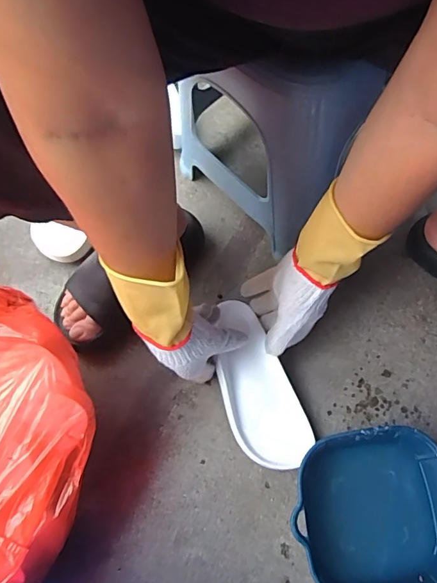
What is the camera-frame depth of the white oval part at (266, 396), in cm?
60.0
